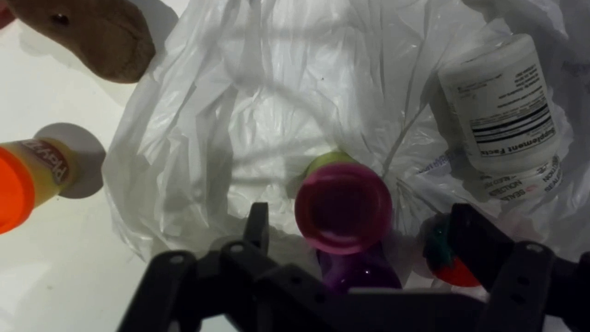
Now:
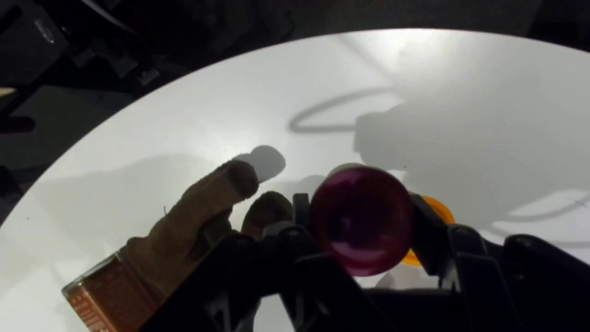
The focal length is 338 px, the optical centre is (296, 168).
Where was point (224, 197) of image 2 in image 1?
out of view
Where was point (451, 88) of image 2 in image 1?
out of view
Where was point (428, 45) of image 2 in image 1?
out of view
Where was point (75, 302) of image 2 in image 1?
out of view
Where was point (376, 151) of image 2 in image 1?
out of view
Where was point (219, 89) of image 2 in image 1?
out of view
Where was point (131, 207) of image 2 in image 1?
out of view
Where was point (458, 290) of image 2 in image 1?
on the gripper
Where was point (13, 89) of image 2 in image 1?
out of view
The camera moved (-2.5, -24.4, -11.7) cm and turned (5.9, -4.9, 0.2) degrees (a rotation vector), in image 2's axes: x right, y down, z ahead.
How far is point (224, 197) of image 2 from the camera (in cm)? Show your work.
In image 1: out of view, so can't triangulate
Estimated depth ≈ 25.1 cm
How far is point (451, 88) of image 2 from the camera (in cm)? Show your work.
In image 1: out of view, so can't triangulate
Estimated depth ≈ 27.5 cm
